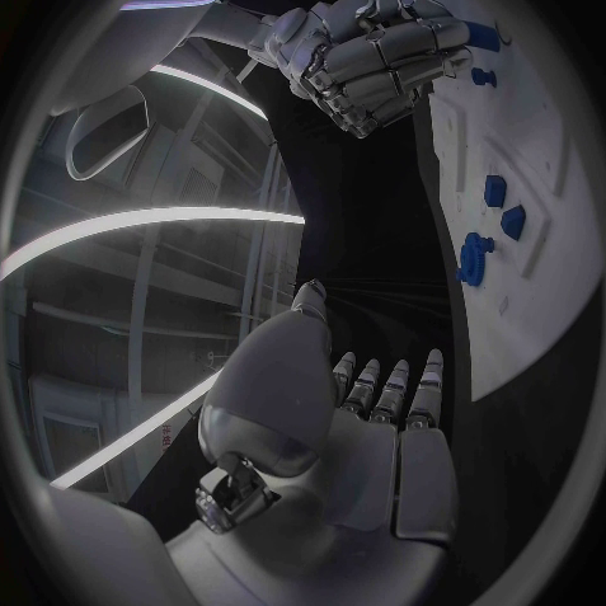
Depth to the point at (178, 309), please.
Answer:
Approximately 1896 mm.
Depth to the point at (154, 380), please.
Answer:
Approximately 1664 mm.
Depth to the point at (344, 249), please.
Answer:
Approximately 1506 mm.
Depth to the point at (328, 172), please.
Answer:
Approximately 1261 mm.
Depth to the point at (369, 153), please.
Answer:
Approximately 954 mm.
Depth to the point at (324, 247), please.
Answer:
Approximately 1697 mm.
